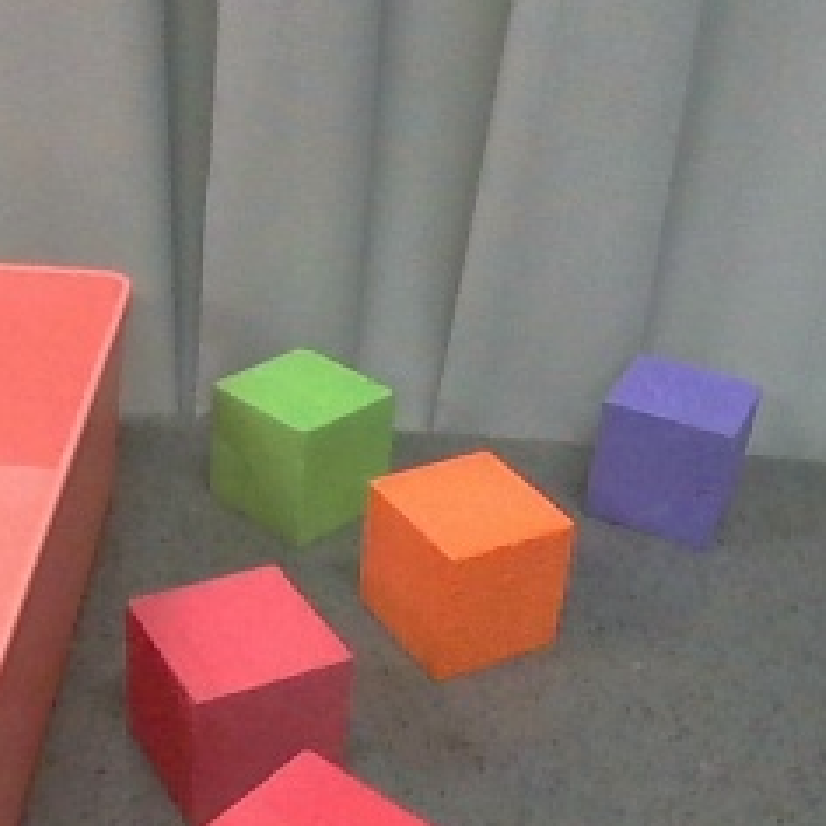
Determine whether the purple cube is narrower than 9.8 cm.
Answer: yes
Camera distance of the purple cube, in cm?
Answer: 63.0
